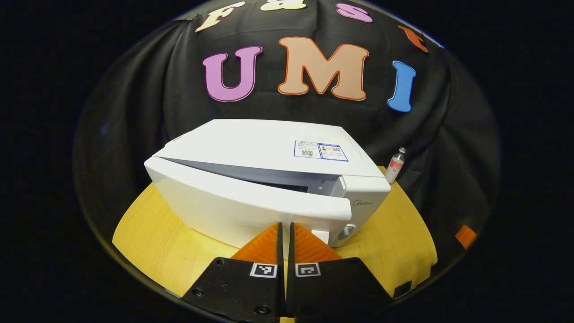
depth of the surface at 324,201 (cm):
13.1
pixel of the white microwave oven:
269,147
